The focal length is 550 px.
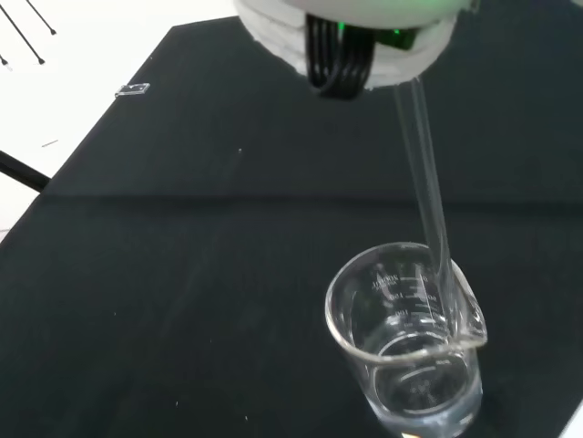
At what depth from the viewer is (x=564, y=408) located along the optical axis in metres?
0.298

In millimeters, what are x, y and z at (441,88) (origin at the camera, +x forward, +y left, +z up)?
(514, -135, 121)

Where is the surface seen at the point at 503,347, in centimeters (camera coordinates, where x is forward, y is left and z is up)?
(33.1, -12.3, -7.5)

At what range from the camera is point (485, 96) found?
487mm

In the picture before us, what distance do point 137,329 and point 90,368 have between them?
0.137 feet

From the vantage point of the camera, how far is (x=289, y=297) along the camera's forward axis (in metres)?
0.403

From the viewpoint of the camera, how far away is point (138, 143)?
60.8 centimetres

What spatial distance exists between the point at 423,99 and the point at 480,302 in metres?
0.220

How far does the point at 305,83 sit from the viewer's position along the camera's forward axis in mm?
589

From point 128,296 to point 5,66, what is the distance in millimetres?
2971

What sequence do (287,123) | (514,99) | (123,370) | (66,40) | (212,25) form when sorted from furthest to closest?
(66,40), (212,25), (287,123), (514,99), (123,370)

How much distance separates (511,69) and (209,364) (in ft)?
1.190

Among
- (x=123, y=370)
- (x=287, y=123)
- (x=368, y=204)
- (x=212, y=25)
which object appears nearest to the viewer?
(x=123, y=370)

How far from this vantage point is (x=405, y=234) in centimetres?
41.0

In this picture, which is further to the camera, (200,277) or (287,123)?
(287,123)

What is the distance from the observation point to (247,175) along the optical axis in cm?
51.3

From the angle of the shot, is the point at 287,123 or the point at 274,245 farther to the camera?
the point at 287,123

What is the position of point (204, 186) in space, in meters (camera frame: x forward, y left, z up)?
(0.522, 0.084, 0.031)

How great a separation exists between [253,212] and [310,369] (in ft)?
0.534

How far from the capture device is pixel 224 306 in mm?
416

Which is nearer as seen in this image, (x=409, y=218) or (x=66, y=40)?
(x=409, y=218)

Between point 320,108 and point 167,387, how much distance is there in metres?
0.302

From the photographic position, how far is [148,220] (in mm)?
512
